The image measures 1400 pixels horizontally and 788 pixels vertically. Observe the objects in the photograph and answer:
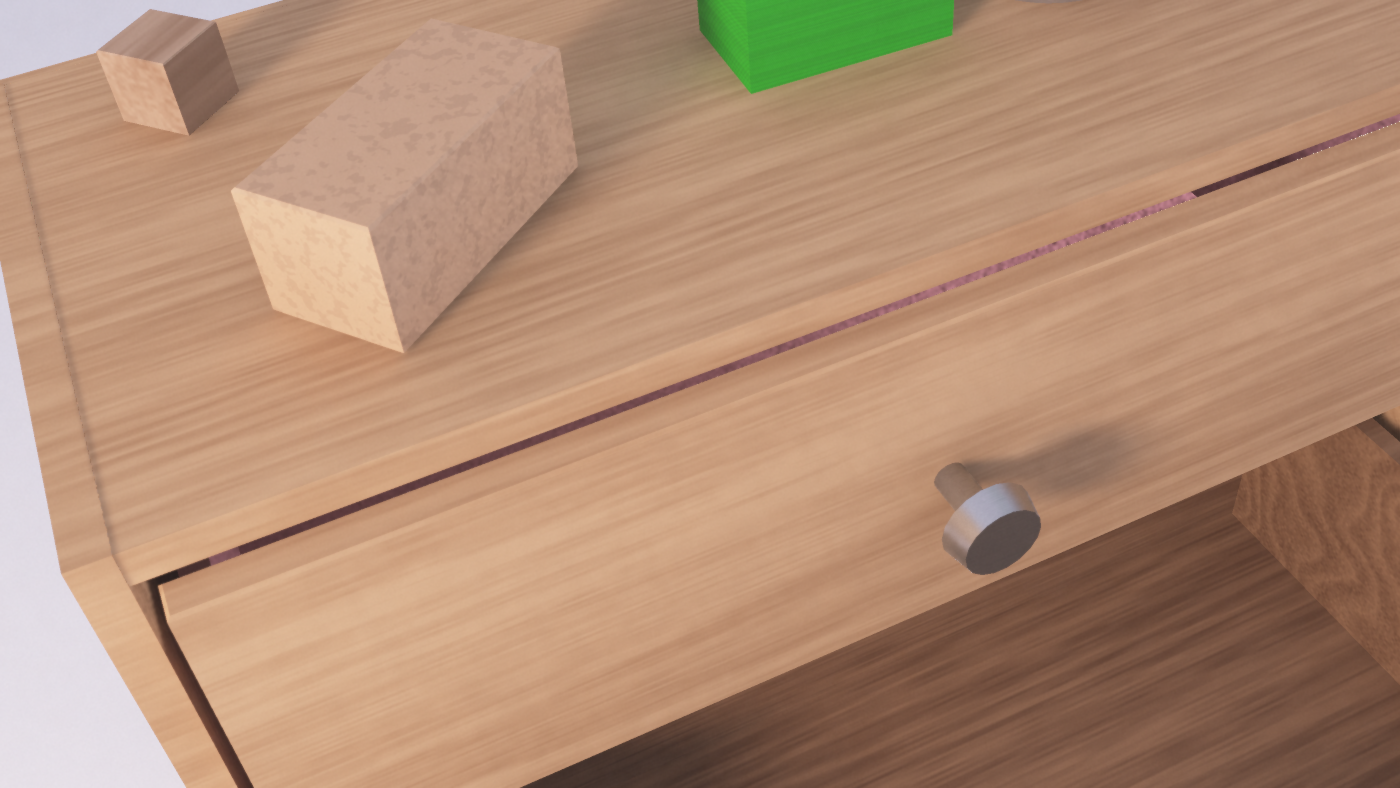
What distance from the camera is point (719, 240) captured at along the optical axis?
397 mm

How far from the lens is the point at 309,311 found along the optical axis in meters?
0.381

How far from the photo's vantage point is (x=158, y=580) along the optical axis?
0.398 metres

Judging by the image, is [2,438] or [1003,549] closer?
[1003,549]

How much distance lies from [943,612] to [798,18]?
0.272 m

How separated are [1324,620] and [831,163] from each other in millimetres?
334

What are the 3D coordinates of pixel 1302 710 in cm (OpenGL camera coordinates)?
(23.4, -12.3, -58.7)

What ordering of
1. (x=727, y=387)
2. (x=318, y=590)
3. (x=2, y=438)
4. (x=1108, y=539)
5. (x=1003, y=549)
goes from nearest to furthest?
(x=318, y=590) → (x=727, y=387) → (x=1003, y=549) → (x=1108, y=539) → (x=2, y=438)

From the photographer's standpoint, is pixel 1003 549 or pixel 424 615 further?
pixel 1003 549

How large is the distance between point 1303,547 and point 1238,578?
3.0 cm

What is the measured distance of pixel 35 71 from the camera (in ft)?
1.585

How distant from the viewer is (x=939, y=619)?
611 millimetres

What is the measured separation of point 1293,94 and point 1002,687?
10.78 inches

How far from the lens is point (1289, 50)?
0.440 meters

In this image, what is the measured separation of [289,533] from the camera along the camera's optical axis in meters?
0.510

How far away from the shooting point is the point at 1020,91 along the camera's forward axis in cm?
43.5

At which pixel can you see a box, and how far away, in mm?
[410,182], 358 mm

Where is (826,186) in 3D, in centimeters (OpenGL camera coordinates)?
(3.4, 5.6, -41.0)
